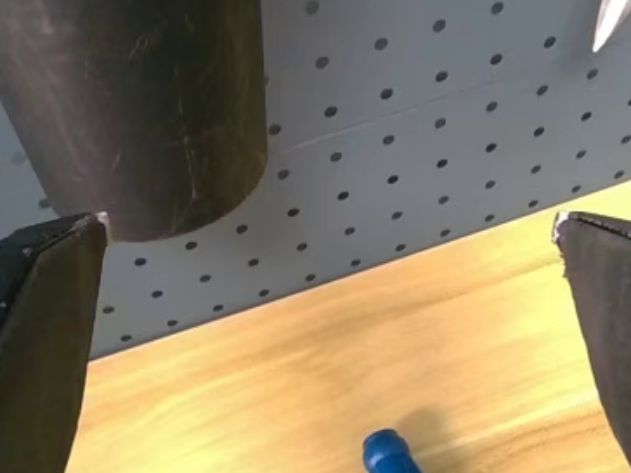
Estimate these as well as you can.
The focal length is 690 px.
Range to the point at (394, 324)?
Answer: about 318 millimeters
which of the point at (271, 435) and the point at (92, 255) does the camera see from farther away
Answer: the point at (271, 435)
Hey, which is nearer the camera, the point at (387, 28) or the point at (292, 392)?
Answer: the point at (387, 28)
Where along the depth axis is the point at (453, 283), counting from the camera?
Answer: about 326 millimeters
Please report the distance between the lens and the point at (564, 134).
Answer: about 328 millimeters
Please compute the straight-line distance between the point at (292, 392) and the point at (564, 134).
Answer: about 175 millimeters
